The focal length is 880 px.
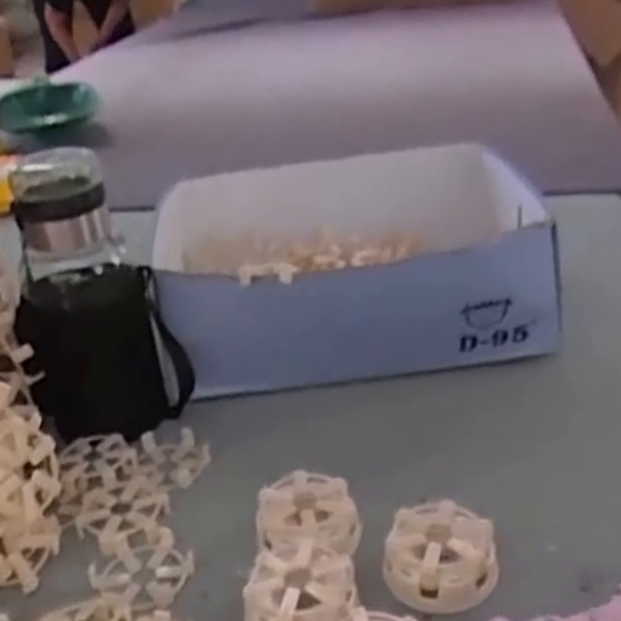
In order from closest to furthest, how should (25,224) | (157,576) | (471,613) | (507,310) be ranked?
(471,613)
(157,576)
(25,224)
(507,310)

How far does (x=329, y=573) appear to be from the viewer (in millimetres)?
511

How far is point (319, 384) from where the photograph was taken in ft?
2.410

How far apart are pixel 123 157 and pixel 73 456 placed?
976 mm

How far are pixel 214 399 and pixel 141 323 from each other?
0.100 m

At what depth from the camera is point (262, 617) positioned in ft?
1.614

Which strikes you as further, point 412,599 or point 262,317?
point 262,317

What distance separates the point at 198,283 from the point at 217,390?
0.346 ft

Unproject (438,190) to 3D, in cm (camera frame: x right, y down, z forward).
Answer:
(13.1, -12.3, 91.3)

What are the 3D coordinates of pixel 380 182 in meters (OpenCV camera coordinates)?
(0.073, -0.132, 0.914)

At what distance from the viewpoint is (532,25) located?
2211 millimetres

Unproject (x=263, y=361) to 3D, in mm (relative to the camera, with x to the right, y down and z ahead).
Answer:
(-38, 41, 716)

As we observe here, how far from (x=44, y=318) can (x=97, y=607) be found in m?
0.237

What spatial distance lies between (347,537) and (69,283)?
0.915 ft

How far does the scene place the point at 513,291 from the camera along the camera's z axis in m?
0.693

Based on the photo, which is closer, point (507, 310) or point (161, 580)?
point (161, 580)

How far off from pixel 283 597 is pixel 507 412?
0.335 m

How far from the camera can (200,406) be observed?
2.409 ft

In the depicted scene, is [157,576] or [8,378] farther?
[8,378]

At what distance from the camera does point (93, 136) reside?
5.264ft

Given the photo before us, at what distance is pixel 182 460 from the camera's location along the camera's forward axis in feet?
2.186

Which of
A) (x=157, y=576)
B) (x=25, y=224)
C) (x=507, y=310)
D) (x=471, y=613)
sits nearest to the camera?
(x=471, y=613)

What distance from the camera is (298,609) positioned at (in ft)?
1.609
